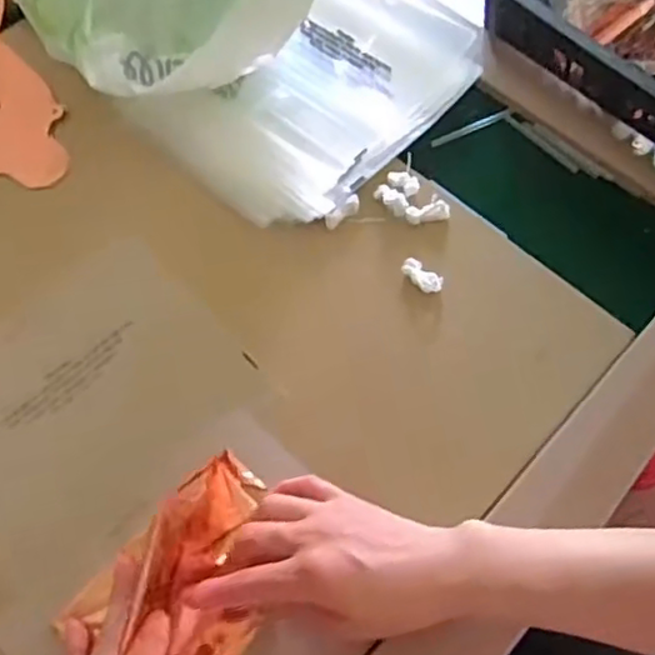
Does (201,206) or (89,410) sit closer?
(89,410)

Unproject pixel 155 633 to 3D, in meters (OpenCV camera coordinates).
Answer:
(-0.086, 0.156, 0.419)

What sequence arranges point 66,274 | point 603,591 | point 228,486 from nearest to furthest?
1. point 603,591
2. point 228,486
3. point 66,274

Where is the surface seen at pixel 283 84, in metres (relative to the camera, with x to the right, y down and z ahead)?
(-0.036, -0.210, 0.651)

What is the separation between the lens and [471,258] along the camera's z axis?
21.87 inches

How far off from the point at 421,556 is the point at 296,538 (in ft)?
0.235

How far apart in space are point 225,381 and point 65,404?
0.108 meters

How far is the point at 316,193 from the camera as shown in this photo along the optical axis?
58.9 cm

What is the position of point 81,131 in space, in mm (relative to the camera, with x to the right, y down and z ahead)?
(-200, -164, 652)

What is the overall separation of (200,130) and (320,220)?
0.142 metres

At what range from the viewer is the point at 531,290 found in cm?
53.8

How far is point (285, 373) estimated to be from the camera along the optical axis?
0.538m

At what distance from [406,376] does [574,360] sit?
4.53 inches

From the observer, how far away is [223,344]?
0.555m

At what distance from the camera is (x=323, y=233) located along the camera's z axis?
1.897 ft

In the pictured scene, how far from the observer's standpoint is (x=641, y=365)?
49.8 centimetres

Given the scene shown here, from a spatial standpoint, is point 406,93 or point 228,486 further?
point 406,93

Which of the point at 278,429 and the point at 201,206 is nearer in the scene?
the point at 278,429

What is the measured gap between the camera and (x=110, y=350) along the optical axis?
563mm

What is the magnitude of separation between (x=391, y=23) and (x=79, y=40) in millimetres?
257

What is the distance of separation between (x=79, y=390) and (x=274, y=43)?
314 mm

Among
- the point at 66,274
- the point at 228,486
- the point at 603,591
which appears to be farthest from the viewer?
the point at 66,274

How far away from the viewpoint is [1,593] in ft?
1.654
